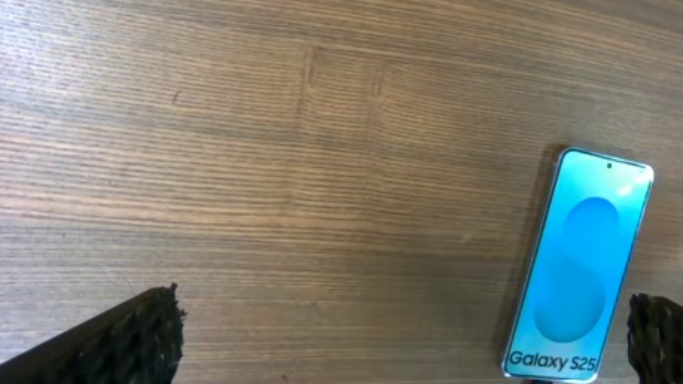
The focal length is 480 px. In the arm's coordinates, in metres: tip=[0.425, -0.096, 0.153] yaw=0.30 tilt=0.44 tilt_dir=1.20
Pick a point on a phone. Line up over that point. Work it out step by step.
Phone: pixel (600, 189)
Going straight down, the gripper lands at: (323, 176)
Gap right in the picture ≈ 0.166 m
Gap up in the picture ≈ -0.014 m
Picture right, in the arm's axes = (cos(yaw), sin(yaw)) = (cos(0.30), sin(0.30)) = (0.955, 0.296)
Picture up, in the arm's axes = (-sin(yaw), cos(yaw)) = (-0.296, 0.955)
Move = gap right × picture right + gap up × picture up = 0.166 × (0.955, 0.296) + (-0.014) × (-0.296, 0.955) = (0.163, 0.036) m
Goal = tip + move = (0.425, -0.096) + (0.163, 0.036) = (0.588, -0.060) m
Length of the move = √(0.163² + 0.036²) = 0.167 m
Lined up already (within 0.02 m)? 0.167 ≥ 0.02, so no
